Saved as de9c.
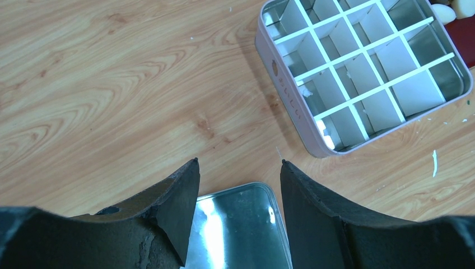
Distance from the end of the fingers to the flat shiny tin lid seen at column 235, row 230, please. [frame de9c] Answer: 155 millimetres
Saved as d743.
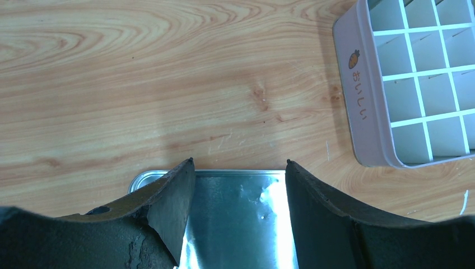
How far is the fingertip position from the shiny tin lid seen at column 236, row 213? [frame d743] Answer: 113 millimetres
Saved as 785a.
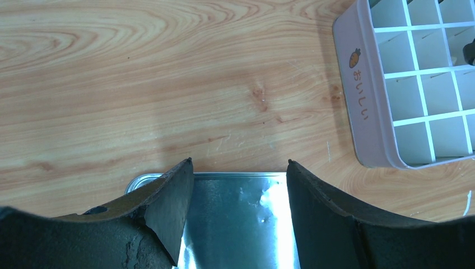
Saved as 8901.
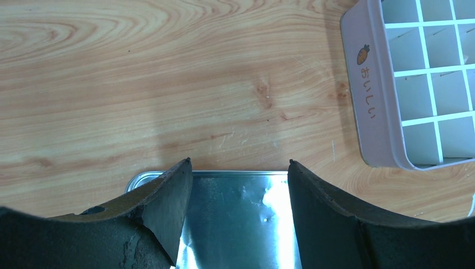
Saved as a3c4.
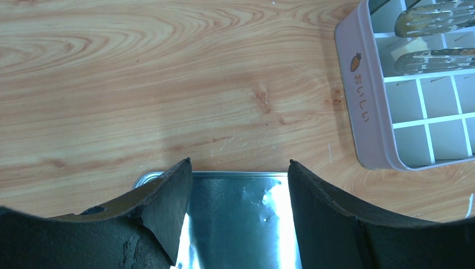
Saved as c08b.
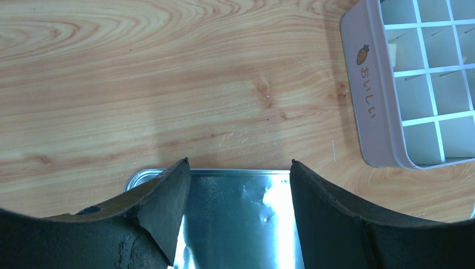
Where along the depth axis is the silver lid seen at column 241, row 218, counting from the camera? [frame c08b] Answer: 234 millimetres
